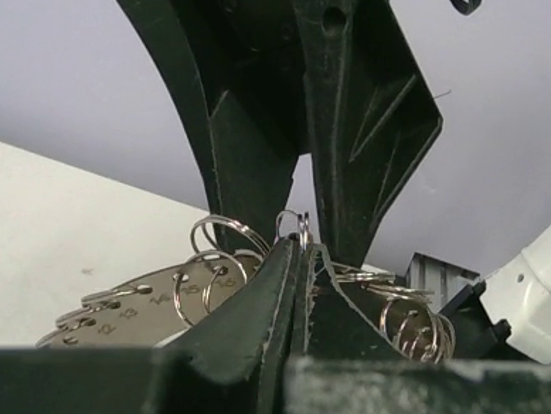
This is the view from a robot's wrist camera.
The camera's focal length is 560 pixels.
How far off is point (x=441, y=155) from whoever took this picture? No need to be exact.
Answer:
68 cm or so.
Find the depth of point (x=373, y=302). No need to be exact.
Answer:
16 cm, roughly.
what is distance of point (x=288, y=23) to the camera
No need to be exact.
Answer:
21 cm.
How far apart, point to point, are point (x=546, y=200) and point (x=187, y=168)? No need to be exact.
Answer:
Close to 48 cm.
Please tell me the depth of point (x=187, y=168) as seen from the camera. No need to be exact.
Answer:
Looks like 78 cm.
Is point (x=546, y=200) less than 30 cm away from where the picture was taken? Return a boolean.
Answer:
False
